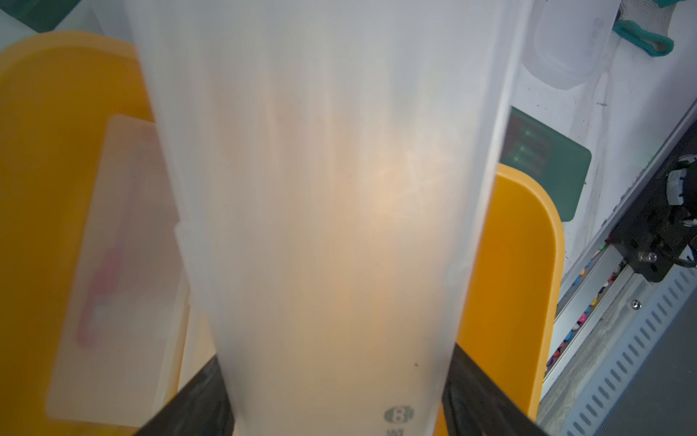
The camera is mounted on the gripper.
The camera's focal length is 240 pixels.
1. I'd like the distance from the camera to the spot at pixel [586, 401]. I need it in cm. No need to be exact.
26 cm
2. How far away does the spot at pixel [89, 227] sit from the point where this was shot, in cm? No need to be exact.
17 cm
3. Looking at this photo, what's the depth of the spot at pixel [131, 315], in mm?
172 mm
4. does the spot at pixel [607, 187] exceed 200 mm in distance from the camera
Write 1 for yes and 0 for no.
1
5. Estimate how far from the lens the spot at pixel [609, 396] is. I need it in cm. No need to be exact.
26 cm
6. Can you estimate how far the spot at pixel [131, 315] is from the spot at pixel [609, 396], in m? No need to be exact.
0.46 m
